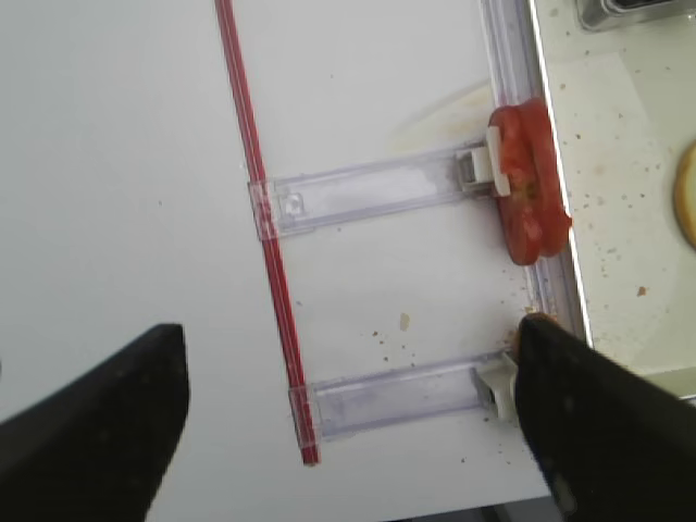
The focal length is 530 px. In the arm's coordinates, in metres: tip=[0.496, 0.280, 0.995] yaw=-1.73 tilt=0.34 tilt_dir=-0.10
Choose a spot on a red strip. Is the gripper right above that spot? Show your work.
Red strip: pixel (231, 38)
Going straight down, the gripper lands at: (355, 265)
Error right in the image: about -0.078 m
Error up in the image: about 0.145 m
Image right, in the arm's axes = (cos(yaw), sin(yaw)) = (cos(-1.73), sin(-1.73)) = (-0.159, -0.987)
Image up, in the arm's axes = (-sin(yaw), cos(yaw)) = (0.987, -0.159)
Move = error right * image right + error up * image up = -0.078 * (-0.159, -0.987) + 0.145 * (0.987, -0.159) = (0.156, 0.054) m
New position = tip + move = (0.496, 0.280) + (0.156, 0.054) = (0.652, 0.334) m
Length of the move = sqrt(0.156^2 + 0.054^2) = 0.165 m
Lined up (within 0.02 m)? 0.165 >= 0.02, so no
